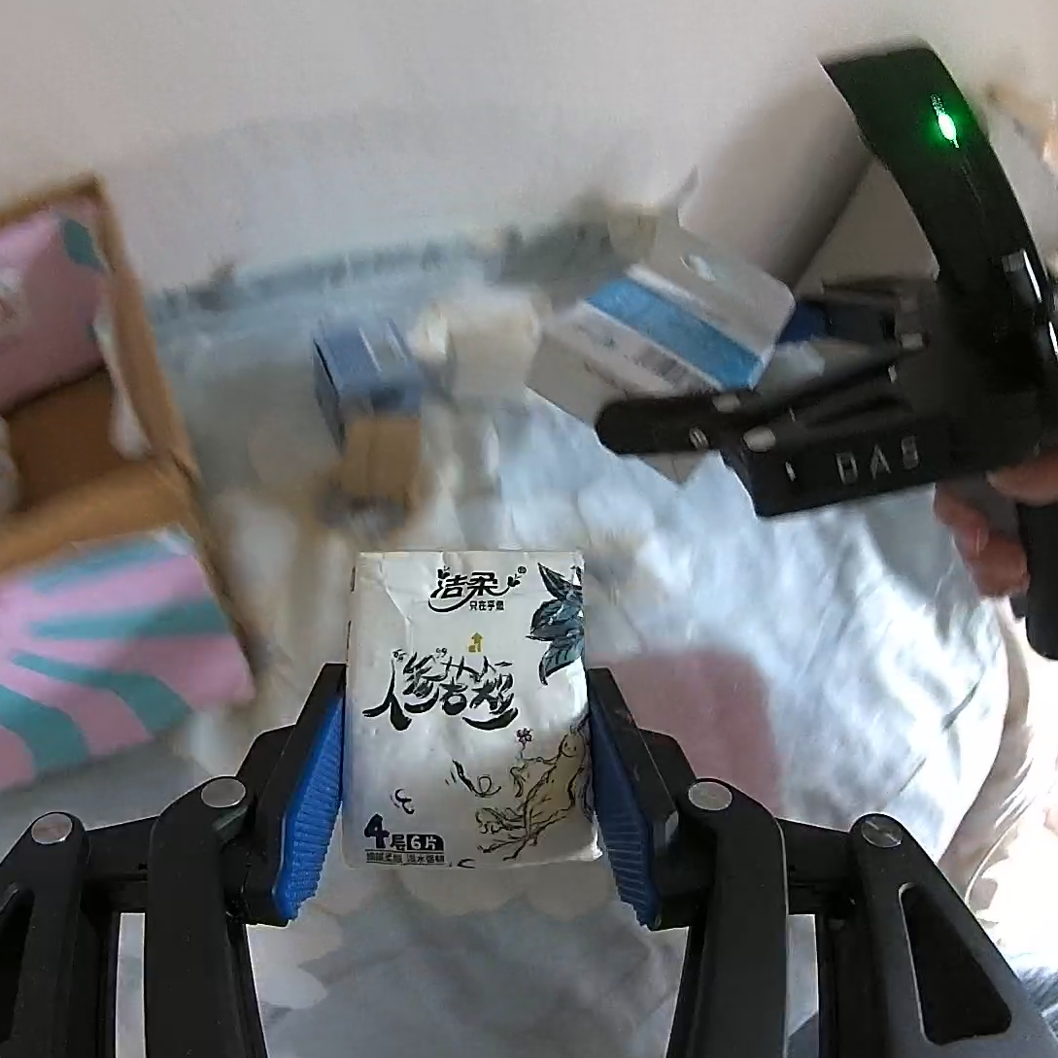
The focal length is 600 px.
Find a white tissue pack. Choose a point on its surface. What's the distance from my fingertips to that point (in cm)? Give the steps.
Where the fingertips would meet: pixel (462, 717), depth: about 13.1 cm
White tissue pack: pixel (464, 715), depth: about 10.6 cm
Forward = object depth - fingertip depth = 10.6 - 13.1 = -2.5 cm
Right of the fingertips: about 0.1 cm
Down from the fingertips: about -0.7 cm
Distance = sqrt(forward^2 + right^2 + down^2) = sqrt((-2.5)^2 + 0.1^2 + (-0.7)^2) = 2.6 cm
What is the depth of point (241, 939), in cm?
5.8
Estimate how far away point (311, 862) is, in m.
0.08
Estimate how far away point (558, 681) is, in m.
0.11
